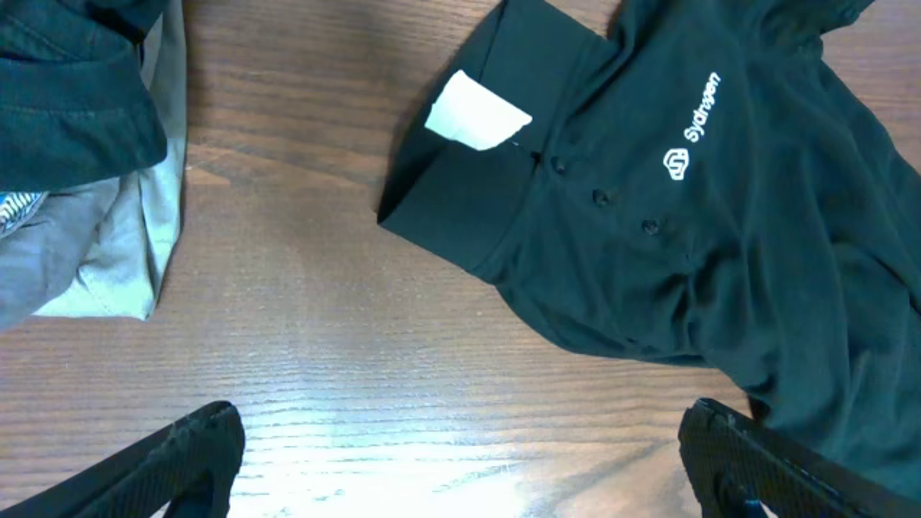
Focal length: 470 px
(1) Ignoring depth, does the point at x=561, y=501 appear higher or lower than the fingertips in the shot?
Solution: Lower
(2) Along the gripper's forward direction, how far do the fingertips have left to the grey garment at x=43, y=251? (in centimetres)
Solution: 10.9
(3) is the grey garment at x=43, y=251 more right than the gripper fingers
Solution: Nope
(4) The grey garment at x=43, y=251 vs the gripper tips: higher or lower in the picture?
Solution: Higher
